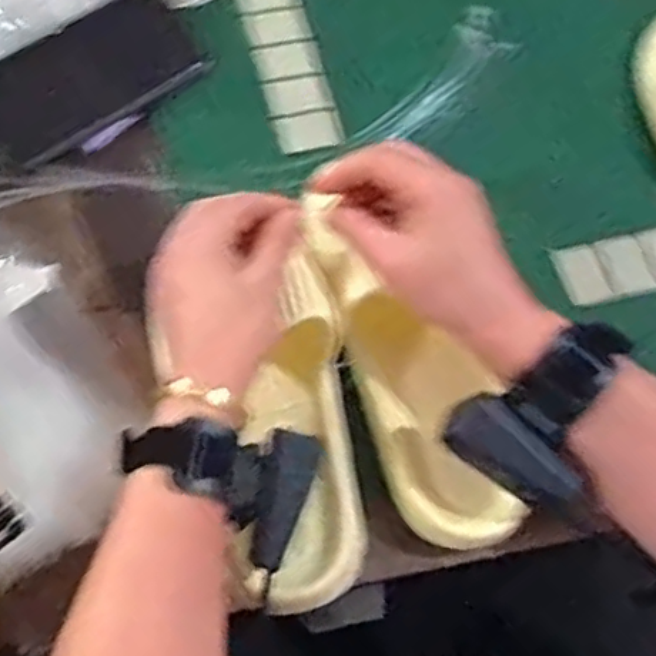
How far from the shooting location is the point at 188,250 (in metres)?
0.433

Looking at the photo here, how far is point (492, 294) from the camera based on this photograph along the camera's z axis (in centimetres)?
44.0

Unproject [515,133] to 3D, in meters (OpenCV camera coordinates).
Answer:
(0.132, -0.140, 0.600)

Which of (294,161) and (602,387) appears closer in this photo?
(602,387)

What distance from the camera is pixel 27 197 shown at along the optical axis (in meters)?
0.525

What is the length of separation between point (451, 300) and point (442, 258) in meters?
0.022

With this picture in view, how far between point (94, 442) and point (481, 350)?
0.713ft

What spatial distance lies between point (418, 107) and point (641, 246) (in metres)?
0.189

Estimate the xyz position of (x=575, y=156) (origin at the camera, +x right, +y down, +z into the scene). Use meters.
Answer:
(0.172, -0.122, 0.593)

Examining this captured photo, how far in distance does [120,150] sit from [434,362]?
259mm

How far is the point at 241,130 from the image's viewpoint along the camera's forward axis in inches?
22.49

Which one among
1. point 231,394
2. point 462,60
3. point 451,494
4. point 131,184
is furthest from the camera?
point 462,60

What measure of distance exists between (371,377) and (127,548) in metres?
0.181

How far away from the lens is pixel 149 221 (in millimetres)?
541

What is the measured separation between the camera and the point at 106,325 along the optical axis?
501 mm

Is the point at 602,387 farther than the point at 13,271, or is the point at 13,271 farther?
the point at 13,271

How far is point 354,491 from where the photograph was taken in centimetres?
46.8

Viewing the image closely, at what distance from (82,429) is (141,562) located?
115mm

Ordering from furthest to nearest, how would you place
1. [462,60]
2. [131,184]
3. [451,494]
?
[462,60] → [131,184] → [451,494]

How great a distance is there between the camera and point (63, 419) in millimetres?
461

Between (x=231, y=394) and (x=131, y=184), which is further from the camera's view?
(x=131, y=184)

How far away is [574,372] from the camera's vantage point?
436 mm

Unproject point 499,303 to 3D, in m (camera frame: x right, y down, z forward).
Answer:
(0.088, -0.014, 0.440)
